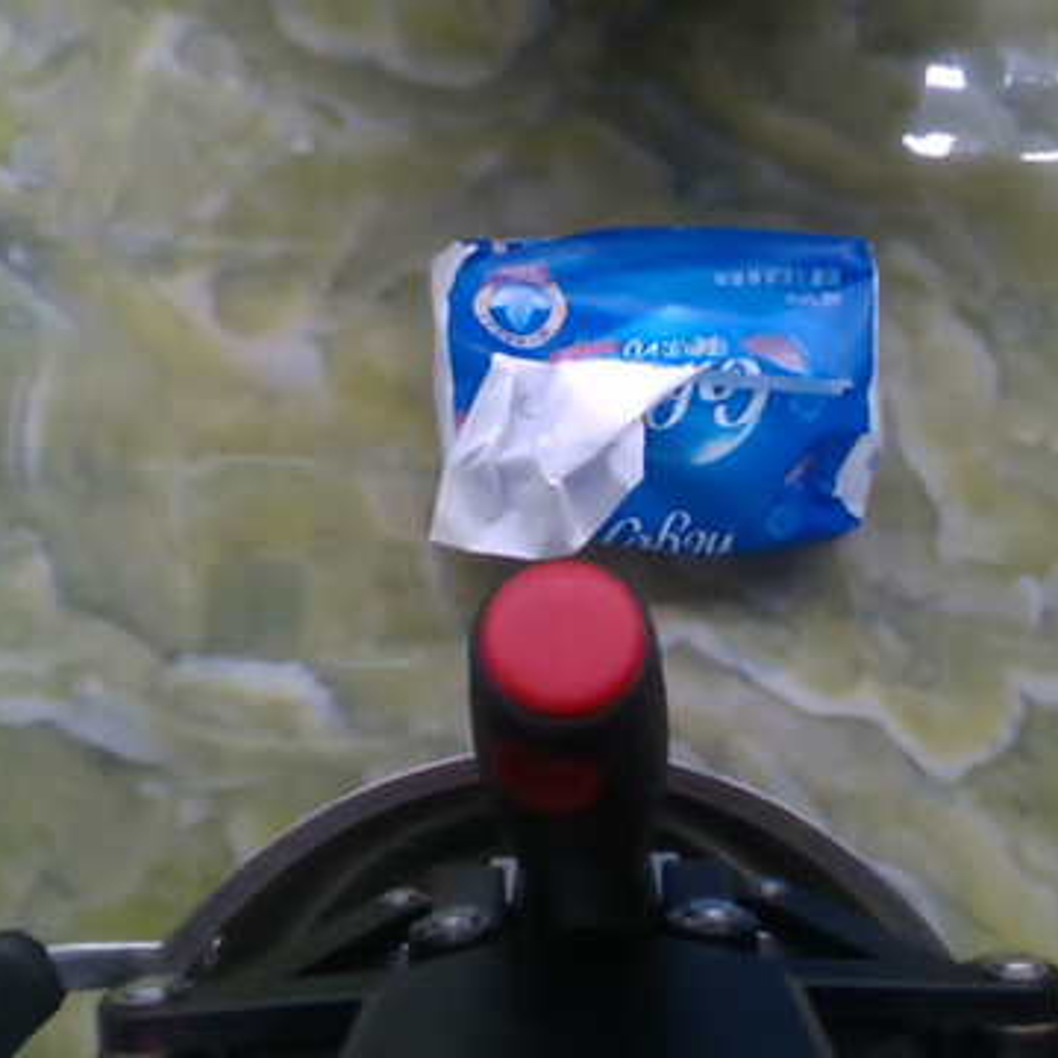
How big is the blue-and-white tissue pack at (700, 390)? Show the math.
Real size ≈ 14.1 cm
Opposite edges: (436, 395), (874, 387)
Apparent size = √((874 − 436)² + (395 − 387)²) = 438 px
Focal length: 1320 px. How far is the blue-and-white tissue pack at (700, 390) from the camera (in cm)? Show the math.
Distance = focal length × real size ÷ apparent size = 1320 × 14.1 ÷ 438 = 42.5 cm
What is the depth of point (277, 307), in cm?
46.0
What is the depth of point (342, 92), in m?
0.47
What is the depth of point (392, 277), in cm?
46.4
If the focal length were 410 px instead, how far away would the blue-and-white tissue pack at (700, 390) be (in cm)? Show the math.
Distance = focal length × real size ÷ apparent size = 410 × 14.1 ÷ 438 = 13.2 cm
